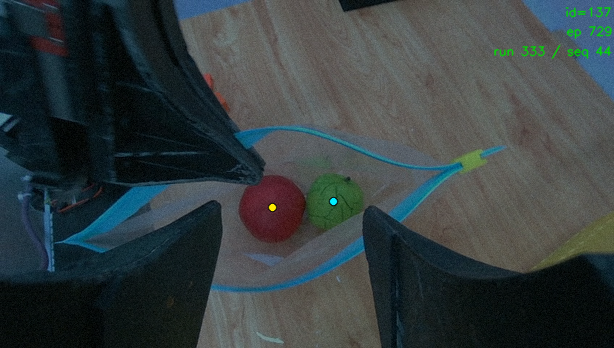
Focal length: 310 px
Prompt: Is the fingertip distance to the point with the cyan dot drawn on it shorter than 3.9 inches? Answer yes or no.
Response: no

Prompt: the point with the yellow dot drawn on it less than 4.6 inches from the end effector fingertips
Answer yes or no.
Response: no

